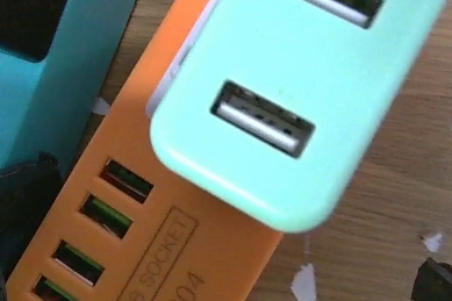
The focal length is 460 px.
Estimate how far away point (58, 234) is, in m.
0.10
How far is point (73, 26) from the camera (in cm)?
11.5
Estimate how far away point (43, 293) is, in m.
0.10
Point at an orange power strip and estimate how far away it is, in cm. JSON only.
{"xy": [138, 270], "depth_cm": 10.0}
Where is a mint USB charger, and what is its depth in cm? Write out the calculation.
Location: (267, 119)
Edges: (213, 11), (387, 109)
Size in pixels = √((387 − 213)² + (109 − 11)²) = 200 px
True size ≈ 2.9 cm
Depth = focal length × true size / size in pixels = 460 × 2.9 / 200 = 6.7 cm
